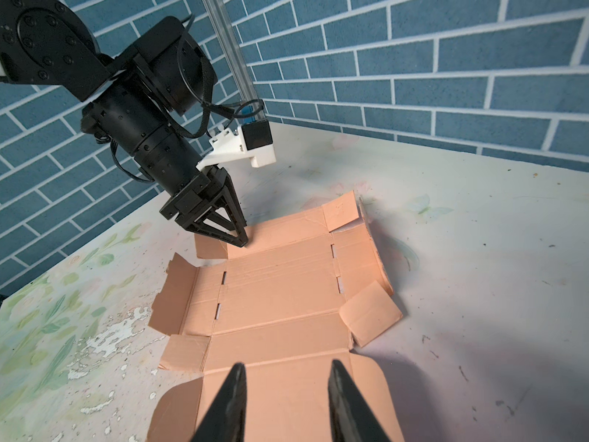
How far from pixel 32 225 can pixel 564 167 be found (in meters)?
0.895

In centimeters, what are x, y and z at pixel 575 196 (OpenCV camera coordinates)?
(27.4, -2.3, 25.7)

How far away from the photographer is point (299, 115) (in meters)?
0.610

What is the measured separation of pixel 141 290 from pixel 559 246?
48.7 centimetres

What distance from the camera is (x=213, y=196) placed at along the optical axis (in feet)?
0.926

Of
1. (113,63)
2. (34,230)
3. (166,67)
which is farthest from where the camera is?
(34,230)

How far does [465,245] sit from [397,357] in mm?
129

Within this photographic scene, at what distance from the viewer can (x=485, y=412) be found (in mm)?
164

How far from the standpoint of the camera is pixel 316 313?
246mm

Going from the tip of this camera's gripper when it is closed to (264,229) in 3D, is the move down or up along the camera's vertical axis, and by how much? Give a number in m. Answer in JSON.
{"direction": "up", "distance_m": 0.043}

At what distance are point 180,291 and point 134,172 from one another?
17.35 inches

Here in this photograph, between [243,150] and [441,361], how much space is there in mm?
260

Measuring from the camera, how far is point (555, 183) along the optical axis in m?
0.274

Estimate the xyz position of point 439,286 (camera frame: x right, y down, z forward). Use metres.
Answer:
(0.132, 0.056, 0.232)

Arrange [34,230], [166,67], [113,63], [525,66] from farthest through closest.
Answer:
[34,230], [525,66], [166,67], [113,63]

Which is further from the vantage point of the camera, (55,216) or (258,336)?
(55,216)

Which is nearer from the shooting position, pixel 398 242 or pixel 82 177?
pixel 398 242

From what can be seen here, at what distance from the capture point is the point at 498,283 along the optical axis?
21.9 centimetres

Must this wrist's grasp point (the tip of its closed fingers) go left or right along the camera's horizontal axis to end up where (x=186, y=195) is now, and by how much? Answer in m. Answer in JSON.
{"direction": "left", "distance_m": 0.111}

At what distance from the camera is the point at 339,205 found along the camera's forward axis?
32.0 cm

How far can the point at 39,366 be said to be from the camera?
31.6 cm

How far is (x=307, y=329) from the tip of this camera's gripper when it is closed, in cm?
15.2

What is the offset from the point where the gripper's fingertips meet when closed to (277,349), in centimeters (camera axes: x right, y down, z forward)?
(-1.1, 6.0, 13.9)

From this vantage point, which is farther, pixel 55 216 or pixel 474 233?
pixel 55 216

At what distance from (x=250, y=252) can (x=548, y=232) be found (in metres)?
0.310

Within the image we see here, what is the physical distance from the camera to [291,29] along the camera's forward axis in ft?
1.569

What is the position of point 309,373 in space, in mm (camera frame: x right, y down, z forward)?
(13, 122, 209)
